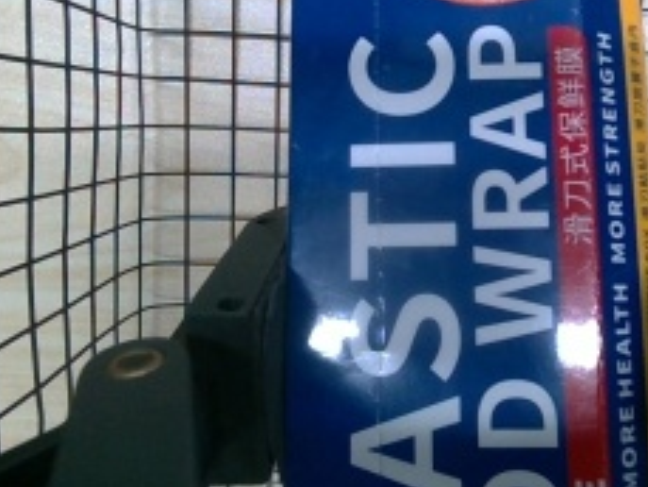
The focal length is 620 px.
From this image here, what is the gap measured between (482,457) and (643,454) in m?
0.018

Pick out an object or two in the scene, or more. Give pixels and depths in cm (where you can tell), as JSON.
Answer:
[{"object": "blue plastic food wrap box", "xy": [462, 222], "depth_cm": 6.9}, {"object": "black wire basket", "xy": [32, 154]}]

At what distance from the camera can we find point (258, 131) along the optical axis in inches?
6.98

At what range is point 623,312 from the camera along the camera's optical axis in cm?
6.6

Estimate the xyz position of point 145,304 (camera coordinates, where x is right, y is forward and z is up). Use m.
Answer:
(-0.051, 0.189, -0.017)

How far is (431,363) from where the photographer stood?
0.068m

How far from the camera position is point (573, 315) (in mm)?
66

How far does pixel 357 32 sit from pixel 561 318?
4.1 centimetres

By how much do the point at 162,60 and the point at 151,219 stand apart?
0.146 feet

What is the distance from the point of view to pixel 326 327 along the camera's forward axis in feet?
0.236

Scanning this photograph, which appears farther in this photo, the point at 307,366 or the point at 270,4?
the point at 270,4

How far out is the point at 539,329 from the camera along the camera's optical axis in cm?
6.7

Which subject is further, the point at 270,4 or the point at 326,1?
the point at 270,4

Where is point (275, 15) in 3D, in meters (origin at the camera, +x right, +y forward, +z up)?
(-0.013, 0.170, 0.063)

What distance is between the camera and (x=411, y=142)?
2.80 inches

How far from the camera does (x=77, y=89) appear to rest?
17.7cm

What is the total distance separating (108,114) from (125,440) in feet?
0.449

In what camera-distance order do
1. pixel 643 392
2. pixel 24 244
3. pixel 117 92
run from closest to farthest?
pixel 643 392 → pixel 117 92 → pixel 24 244
